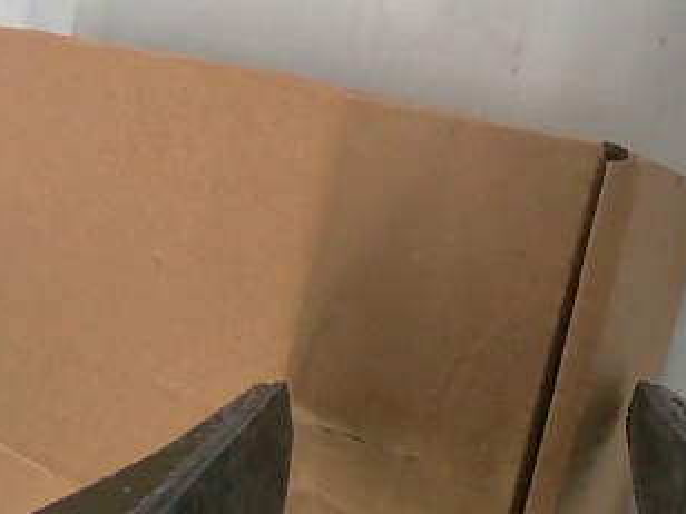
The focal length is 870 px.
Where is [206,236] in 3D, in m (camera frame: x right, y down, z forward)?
(-0.026, -0.004, 0.177)

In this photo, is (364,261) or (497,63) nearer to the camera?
(364,261)

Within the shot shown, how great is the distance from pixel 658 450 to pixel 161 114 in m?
0.12

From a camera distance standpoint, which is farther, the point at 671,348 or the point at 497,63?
the point at 497,63

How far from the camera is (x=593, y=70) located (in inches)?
7.26

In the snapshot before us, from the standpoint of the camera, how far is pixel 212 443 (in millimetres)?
115

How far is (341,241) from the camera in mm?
156

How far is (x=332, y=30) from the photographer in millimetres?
228

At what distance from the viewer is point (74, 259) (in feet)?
0.66

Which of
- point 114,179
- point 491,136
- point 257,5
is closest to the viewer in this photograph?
point 491,136

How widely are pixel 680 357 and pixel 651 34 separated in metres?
0.07

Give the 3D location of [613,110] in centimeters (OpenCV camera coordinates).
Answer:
(5.7, -3.1, 18.1)

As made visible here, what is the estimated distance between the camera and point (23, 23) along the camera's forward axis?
303mm

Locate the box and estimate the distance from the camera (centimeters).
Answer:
(232,279), 17.1 centimeters

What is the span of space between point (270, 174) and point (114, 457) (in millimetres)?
69

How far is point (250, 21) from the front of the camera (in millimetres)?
245

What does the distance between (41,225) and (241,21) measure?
8.0 centimetres

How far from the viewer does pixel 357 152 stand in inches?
6.15
